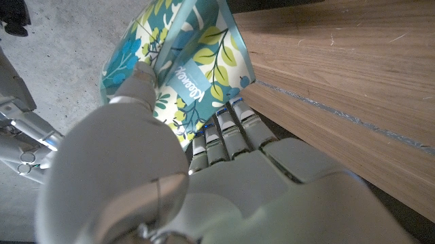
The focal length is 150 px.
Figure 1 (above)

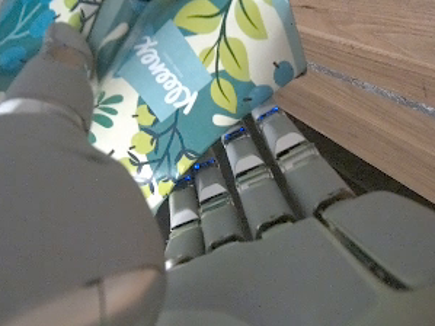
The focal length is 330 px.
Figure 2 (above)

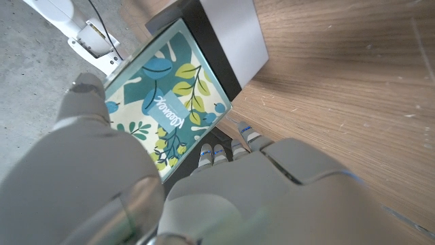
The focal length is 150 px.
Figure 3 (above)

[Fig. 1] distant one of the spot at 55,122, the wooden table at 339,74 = The spot at 55,122
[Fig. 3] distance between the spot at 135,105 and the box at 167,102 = 31 mm
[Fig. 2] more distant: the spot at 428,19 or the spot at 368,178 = The spot at 368,178
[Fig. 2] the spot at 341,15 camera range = 379 mm
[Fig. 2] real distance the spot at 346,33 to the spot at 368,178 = 367 mm
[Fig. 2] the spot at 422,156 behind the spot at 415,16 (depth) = 173 mm
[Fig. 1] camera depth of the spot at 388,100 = 232 mm
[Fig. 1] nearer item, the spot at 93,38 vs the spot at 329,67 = The spot at 329,67
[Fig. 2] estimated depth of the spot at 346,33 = 398 mm
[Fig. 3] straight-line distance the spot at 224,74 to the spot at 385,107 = 166 mm
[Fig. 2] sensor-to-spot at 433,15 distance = 280 mm
